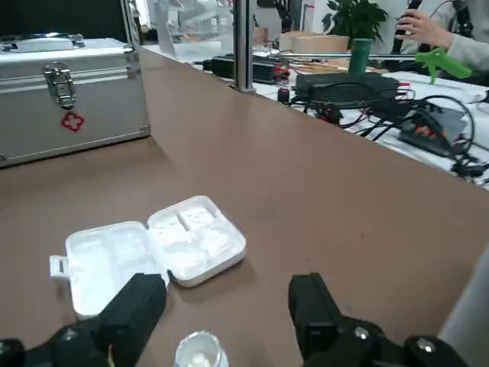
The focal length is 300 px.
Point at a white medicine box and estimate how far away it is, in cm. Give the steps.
Pixel: (153, 252)
Edges: (69, 279), (236, 228)
Apparent size = sqrt((236 - 69)^2 + (279 - 228)^2) = 175 px
True size ≈ 15.4 cm
Distance from the camera = focal length * true size / apparent size = 300 * 15.4 / 175 = 26.4 cm
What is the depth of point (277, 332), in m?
0.235
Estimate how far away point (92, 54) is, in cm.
44.8
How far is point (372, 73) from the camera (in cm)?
80.8
